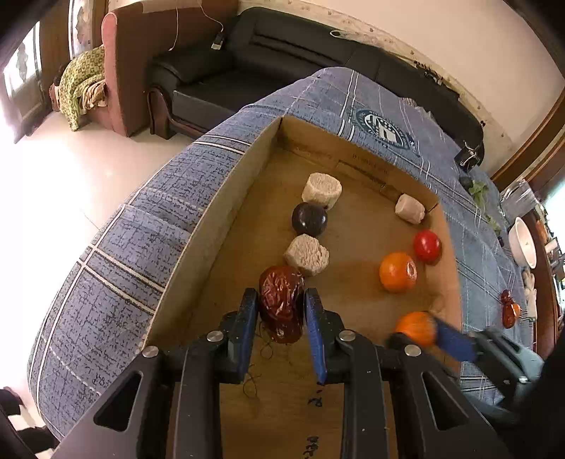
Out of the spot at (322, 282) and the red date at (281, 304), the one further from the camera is the spot at (322, 282).
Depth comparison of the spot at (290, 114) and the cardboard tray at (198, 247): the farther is the spot at (290, 114).
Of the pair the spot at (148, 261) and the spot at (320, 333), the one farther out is the spot at (148, 261).
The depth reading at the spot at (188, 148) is 0.184 m.
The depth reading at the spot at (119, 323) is 0.097 m.
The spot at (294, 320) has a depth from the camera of 0.108 m.
